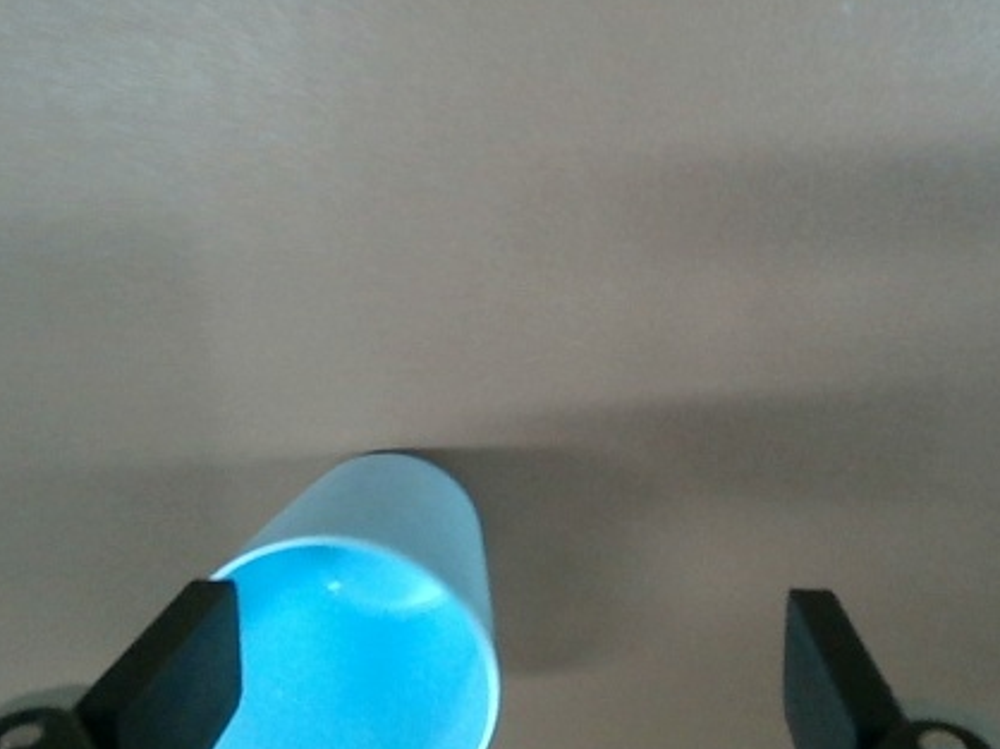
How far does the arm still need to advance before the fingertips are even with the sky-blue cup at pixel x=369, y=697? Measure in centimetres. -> 8.9
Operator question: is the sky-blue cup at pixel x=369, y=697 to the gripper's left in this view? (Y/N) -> Y
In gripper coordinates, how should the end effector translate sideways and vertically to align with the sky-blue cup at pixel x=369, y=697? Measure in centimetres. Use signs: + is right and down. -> -4.7, 6.1
